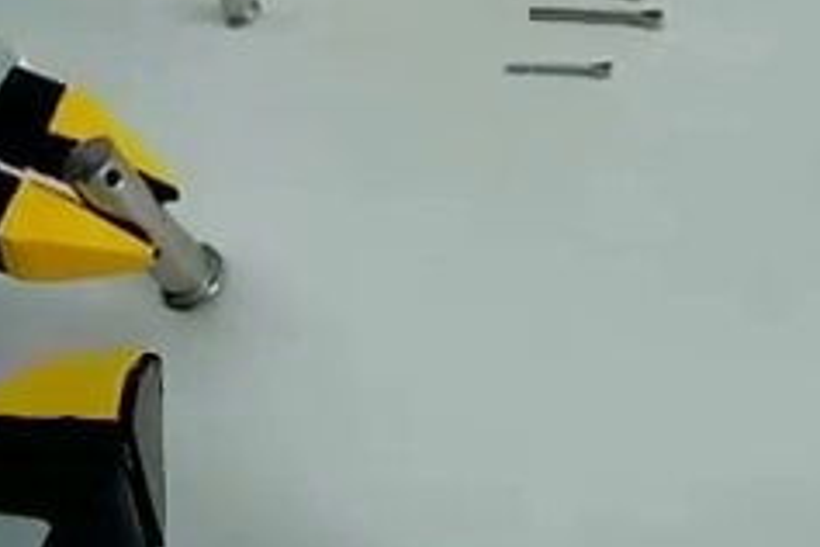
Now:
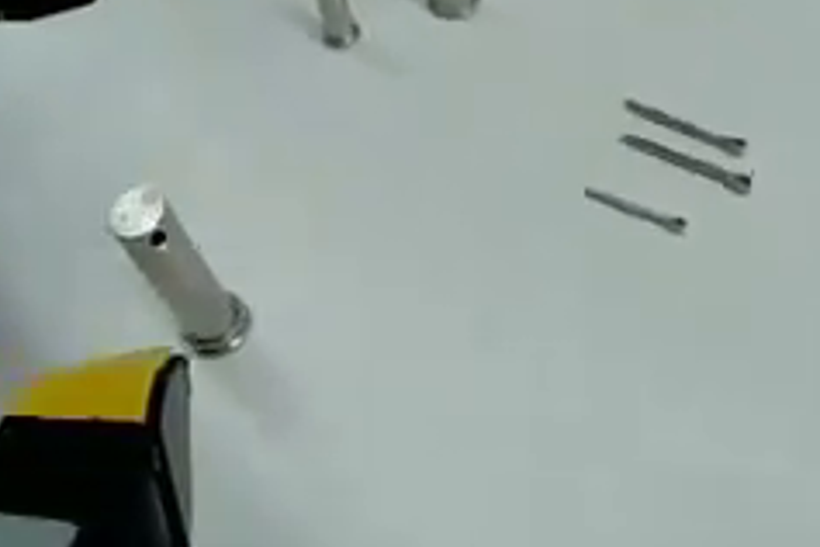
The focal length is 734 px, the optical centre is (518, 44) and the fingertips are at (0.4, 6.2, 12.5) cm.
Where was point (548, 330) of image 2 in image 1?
[510, 196]
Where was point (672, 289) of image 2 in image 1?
[611, 132]
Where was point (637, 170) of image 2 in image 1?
[549, 36]
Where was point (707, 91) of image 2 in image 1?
out of view
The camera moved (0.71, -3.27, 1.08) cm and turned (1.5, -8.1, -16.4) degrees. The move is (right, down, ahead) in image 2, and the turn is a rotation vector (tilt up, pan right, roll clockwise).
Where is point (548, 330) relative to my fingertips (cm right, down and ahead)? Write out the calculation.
In image 1: (510, 196)
Lens distortion: too large to triangulate
Depth ≈ 21.9 cm
Right of the camera ≈ 1.0 cm
Down from the camera ≈ 9.0 cm
From the fingertips = (right, down, depth) - fingertips = (1.0, 9.0, 21.9) - (0.4, 6.2, 12.5) = (0.6, 2.8, 9.4) cm
Between the fingers? no
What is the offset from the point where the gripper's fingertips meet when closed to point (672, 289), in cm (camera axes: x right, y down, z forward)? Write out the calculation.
In image 1: (611, 132)
Lens distortion: too large to triangulate
Depth ≈ 22.7 cm
Right of the camera ≈ 5.1 cm
Down from the camera ≈ 8.0 cm
From the fingertips = (right, down, depth) - fingertips = (5.1, 8.0, 22.7) - (0.4, 6.2, 12.5) = (4.7, 1.8, 10.2) cm
Between the fingers? no
